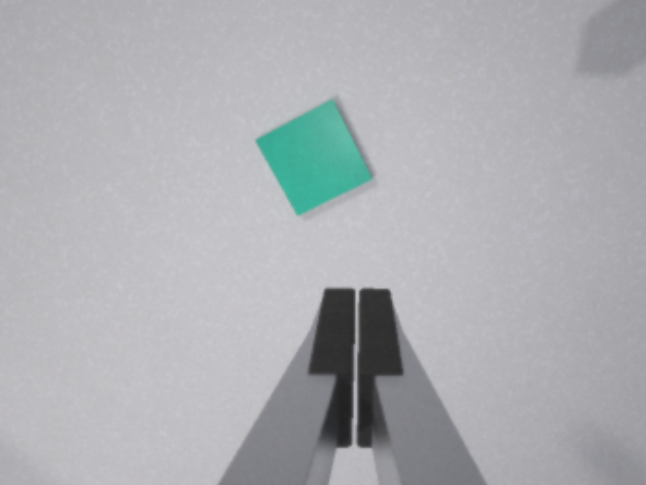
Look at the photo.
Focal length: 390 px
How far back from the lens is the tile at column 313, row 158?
About 8 in.
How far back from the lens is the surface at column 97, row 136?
About 9 in.
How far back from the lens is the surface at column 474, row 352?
About 10 in.
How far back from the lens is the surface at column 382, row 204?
About 9 in.
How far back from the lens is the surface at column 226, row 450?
About 11 in.
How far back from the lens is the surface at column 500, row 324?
About 9 in.
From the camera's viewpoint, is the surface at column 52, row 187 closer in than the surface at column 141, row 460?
yes
